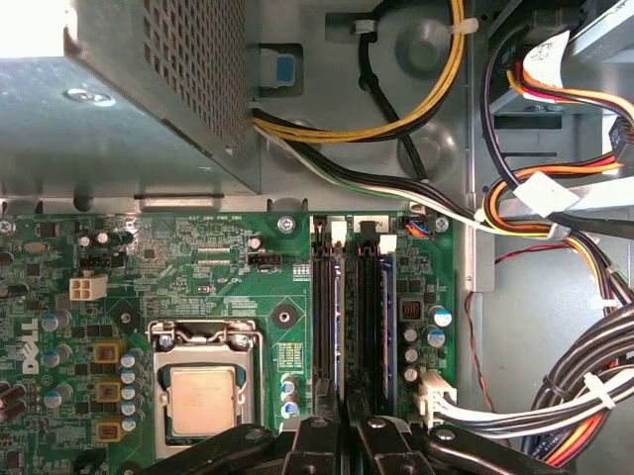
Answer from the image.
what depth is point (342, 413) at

12.9 centimetres

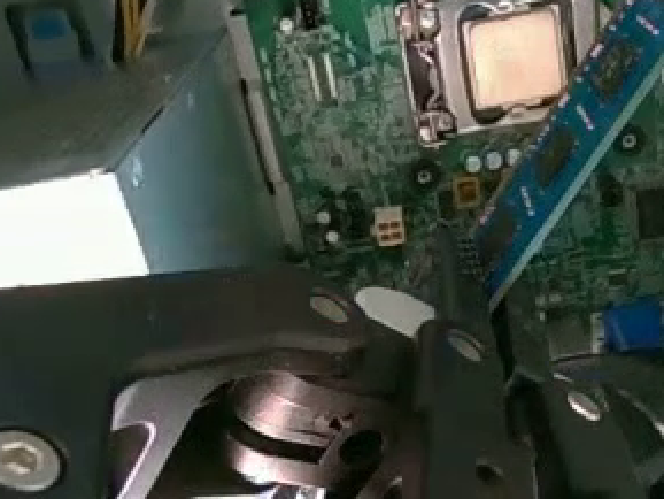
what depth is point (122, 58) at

31.2 centimetres

